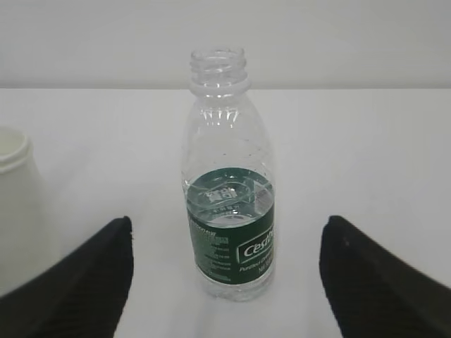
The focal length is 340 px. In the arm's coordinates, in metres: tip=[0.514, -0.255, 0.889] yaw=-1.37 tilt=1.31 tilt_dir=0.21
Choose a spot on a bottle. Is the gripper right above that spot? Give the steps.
Bottle: at (227, 179)
Going straight down, the gripper lands: below the picture
Error right in the picture ≈ 0.002 m
Error up in the picture ≈ 0.071 m
Picture right, in the arm's axes = (cos(yaw), sin(yaw)) = (cos(-1.37), sin(-1.37)) = (0.199, -0.980)
Picture up, in the arm's axes = (-sin(yaw), cos(yaw)) = (0.980, 0.199)
Move = error right × picture right + error up × picture up = 0.002 × (0.199, -0.980) + 0.071 × (0.980, 0.199) = (0.070, 0.012) m
Target = tip + move = (0.514, -0.255) + (0.070, 0.012) = (0.584, -0.243) m
Length of the move = √(0.070² + 0.012²) = 0.071 m
Lined up (within 0.02 m)? 0.071 ≥ 0.02, so no
